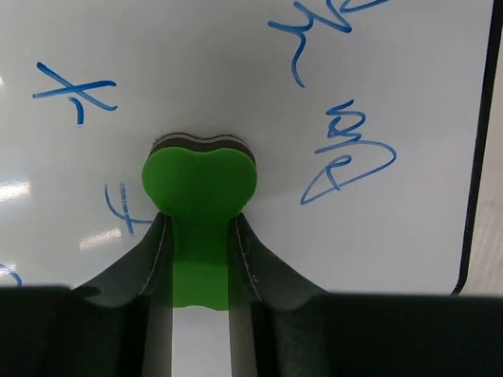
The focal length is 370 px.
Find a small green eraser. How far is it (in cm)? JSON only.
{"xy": [199, 181], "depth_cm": 13.0}
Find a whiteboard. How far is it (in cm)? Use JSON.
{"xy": [51, 60], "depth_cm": 12.7}
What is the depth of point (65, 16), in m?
0.12
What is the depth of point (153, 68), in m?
0.13
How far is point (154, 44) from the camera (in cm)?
13.0
